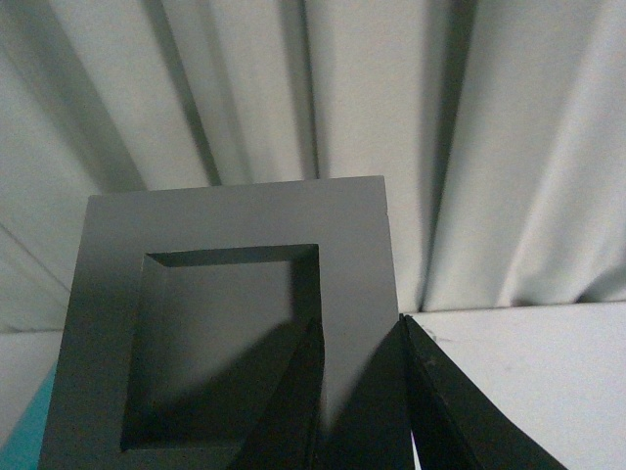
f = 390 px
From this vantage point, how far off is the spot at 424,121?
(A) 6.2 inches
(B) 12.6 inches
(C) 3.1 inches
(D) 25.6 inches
B
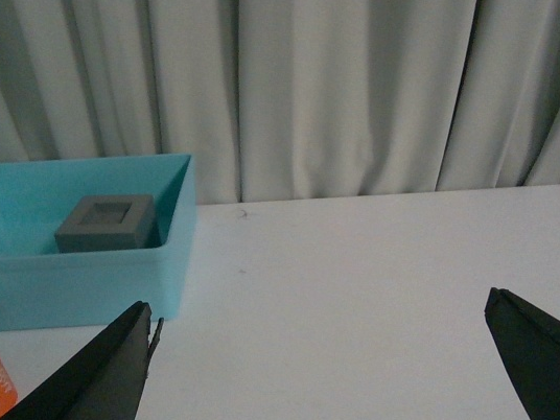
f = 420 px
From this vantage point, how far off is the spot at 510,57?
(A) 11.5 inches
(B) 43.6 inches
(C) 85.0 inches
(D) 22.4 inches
D
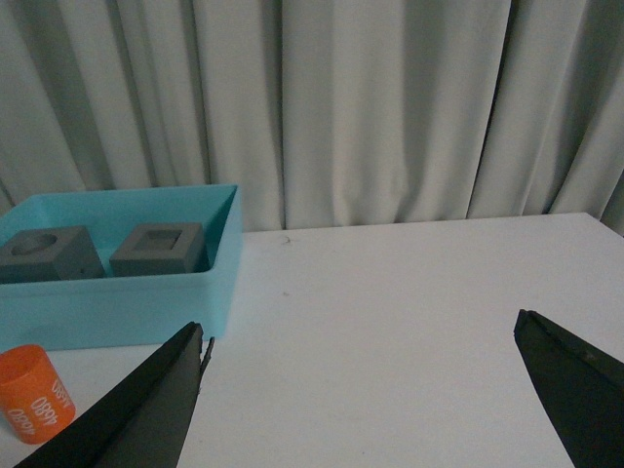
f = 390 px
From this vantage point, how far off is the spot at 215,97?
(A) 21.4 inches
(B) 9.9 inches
A
